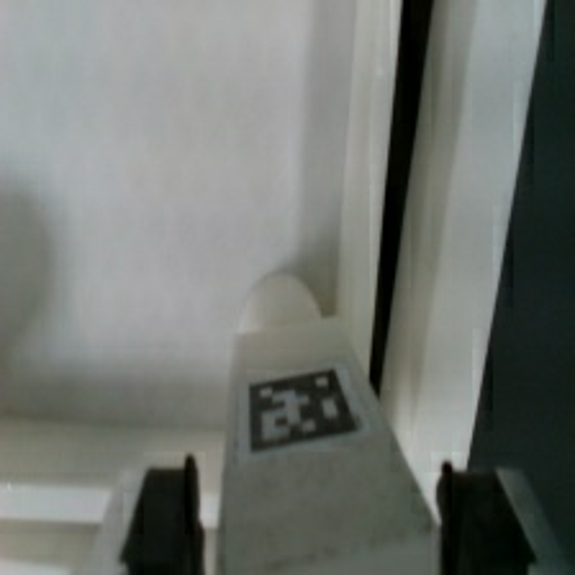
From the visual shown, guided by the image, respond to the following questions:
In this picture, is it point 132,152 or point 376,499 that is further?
point 132,152

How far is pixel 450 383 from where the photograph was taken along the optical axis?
125 mm

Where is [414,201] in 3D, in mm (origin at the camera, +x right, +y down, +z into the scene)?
(40, -15, 132)

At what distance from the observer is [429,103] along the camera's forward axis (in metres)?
0.13

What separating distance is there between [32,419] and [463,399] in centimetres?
14.4

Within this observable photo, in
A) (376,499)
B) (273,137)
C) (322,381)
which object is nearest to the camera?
(376,499)

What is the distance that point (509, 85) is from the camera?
114 millimetres

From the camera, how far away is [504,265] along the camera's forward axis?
0.499 feet

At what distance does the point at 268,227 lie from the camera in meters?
0.14

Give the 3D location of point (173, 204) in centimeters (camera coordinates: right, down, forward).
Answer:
(-4.0, -1.5, 13.6)

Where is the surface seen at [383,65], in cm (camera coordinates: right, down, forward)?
(3.1, -4.1, 13.5)

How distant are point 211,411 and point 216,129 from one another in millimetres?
56

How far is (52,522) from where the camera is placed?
12.5cm

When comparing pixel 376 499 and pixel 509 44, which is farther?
pixel 509 44

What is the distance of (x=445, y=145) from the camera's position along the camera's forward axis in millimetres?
118

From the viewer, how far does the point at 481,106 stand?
114mm

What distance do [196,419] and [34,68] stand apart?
0.270ft

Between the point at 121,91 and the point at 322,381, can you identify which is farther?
the point at 121,91

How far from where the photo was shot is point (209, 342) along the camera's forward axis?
0.470ft

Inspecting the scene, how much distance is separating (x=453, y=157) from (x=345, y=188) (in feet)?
0.12

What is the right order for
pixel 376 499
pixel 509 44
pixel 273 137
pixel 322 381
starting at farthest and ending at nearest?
pixel 273 137, pixel 509 44, pixel 322 381, pixel 376 499

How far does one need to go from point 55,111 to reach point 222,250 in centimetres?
5.7

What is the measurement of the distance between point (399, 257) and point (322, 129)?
0.120 ft
